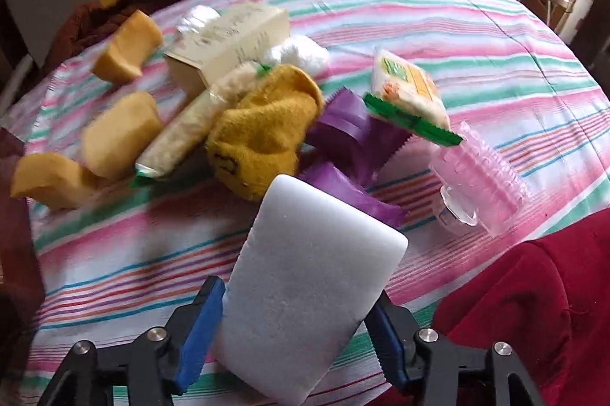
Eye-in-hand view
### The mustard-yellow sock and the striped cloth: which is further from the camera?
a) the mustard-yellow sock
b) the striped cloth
b)

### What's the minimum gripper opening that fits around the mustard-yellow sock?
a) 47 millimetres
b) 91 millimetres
a)

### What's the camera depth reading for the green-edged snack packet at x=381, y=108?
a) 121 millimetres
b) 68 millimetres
a)

